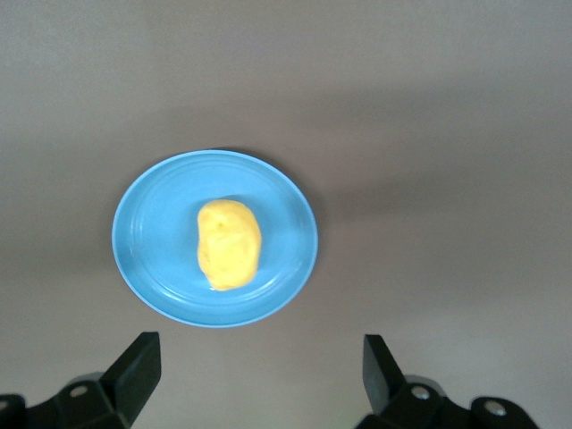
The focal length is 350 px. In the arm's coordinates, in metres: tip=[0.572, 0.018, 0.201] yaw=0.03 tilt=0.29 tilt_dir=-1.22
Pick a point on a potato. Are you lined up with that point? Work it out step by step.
Potato: at (229, 230)
Spot straight below the gripper: (256, 200)
Offset right in the image ≈ -0.025 m
Offset up in the image ≈ -0.013 m
Image right, in the arm's axes = (cos(yaw), sin(yaw)) = (cos(0.03), sin(0.03)) = (1.000, 0.030)
Image up, in the arm's axes = (-sin(yaw), cos(yaw)) = (-0.030, 1.000)
Move = offset right × image right + offset up × image up = -0.025 × (1.000, 0.030) + (-0.013) × (-0.030, 1.000) = (-0.025, -0.014) m
Target = tip + move = (0.572, 0.018) + (-0.025, -0.014) = (0.547, 0.004) m
Distance to move = √((-0.025)² + (-0.014)²) = 0.029 m
Lined up (within 0.02 m)? 0.029 ≥ 0.02, so no
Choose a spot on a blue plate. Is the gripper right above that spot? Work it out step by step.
Blue plate: at (155, 230)
Spot straight below the gripper: (256, 200)
Offset right in the image ≈ -0.102 m
Offset up in the image ≈ -0.027 m
Image right, in the arm's axes = (cos(yaw), sin(yaw)) = (cos(0.03), sin(0.03)) = (1.000, 0.030)
Image up, in the arm's axes = (-sin(yaw), cos(yaw)) = (-0.030, 1.000)
Move = offset right × image right + offset up × image up = -0.102 × (1.000, 0.030) + (-0.027) × (-0.030, 1.000) = (-0.101, -0.030) m
Target = tip + move = (0.572, 0.018) + (-0.101, -0.030) = (0.471, -0.012) m
Distance to move = √((-0.101)² + (-0.030)²) = 0.105 m
Lined up (within 0.02 m)? 0.105 ≥ 0.02, so no
